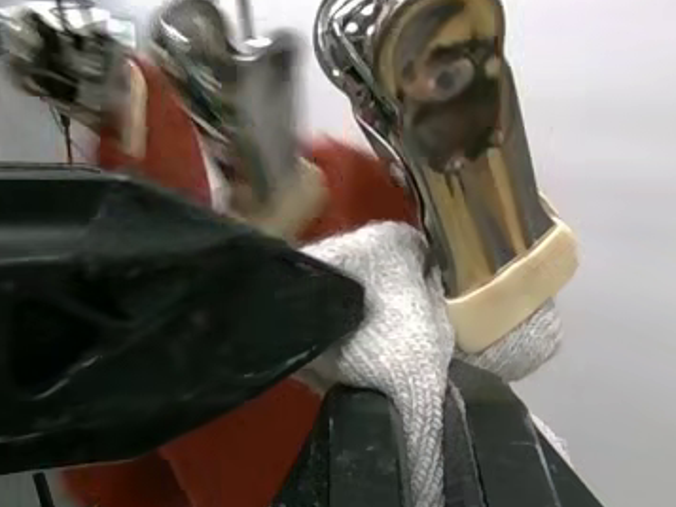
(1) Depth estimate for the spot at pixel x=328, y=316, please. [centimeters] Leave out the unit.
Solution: 8.6
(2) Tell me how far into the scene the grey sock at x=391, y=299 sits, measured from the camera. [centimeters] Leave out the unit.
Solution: 8.9
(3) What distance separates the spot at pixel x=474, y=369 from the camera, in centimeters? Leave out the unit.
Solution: 8.5
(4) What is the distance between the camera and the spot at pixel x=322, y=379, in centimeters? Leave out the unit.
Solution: 8.4
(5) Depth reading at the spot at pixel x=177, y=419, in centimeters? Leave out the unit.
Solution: 8.0
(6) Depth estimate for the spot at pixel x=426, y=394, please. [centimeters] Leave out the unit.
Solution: 8.1
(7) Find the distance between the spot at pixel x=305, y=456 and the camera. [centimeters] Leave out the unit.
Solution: 7.1
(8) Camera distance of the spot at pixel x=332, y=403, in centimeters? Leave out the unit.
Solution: 7.7
